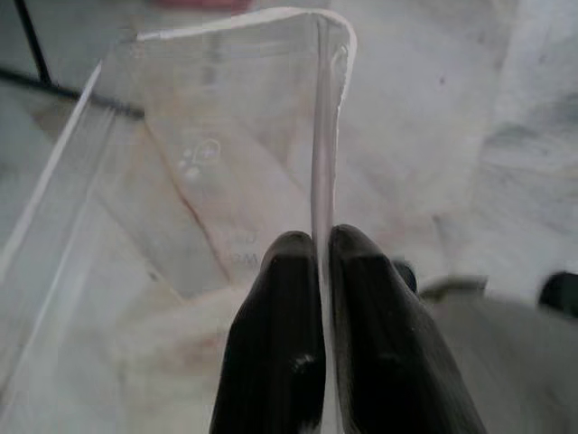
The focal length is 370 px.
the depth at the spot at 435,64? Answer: 0.678m
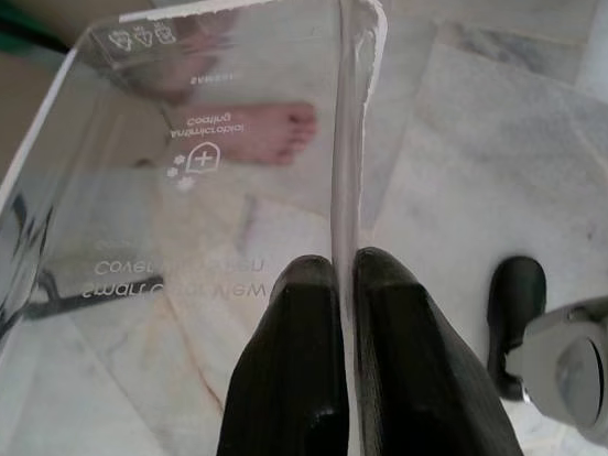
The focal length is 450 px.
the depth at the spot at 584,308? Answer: 0.313m
